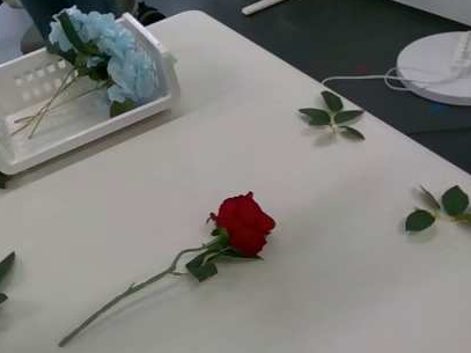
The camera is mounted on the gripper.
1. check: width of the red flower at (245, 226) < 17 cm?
Yes.
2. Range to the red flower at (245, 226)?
About 58.0 cm.
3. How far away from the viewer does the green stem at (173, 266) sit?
About 61.4 cm.
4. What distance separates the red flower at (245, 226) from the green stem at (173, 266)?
About 11.7 cm.
